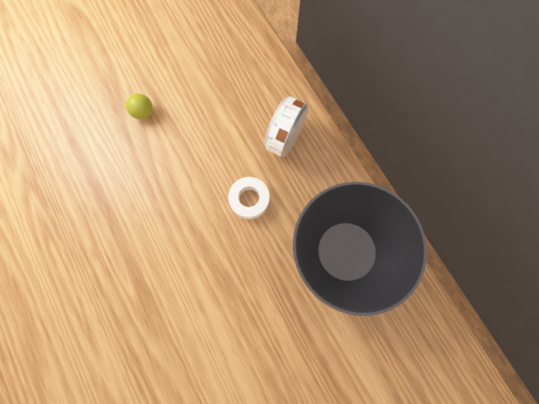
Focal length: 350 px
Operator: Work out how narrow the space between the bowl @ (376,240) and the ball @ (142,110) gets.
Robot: 29.4 cm
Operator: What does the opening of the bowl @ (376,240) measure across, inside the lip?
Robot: 16.3 cm
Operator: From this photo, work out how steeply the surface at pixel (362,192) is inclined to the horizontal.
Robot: 70 degrees
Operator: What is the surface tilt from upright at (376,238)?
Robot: 39 degrees
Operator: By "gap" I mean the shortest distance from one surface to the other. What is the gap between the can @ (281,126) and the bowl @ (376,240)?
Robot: 8.5 cm
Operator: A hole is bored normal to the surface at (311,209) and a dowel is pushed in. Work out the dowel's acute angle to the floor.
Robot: 19 degrees
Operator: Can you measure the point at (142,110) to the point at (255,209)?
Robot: 23.4 cm
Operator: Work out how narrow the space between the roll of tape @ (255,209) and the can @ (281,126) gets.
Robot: 4.5 cm
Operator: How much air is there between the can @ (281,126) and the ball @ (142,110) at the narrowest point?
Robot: 19.2 cm
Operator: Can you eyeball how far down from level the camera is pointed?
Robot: 77 degrees
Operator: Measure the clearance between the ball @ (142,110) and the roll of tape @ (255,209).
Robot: 17.8 cm
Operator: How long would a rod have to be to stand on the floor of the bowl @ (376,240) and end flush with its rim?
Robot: 7.6 cm
